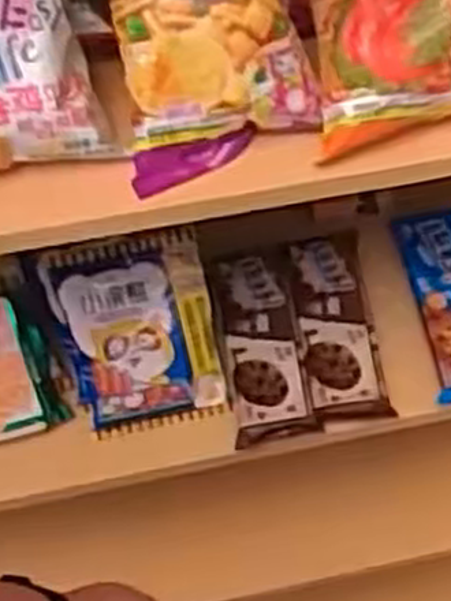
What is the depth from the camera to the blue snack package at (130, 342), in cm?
92.9
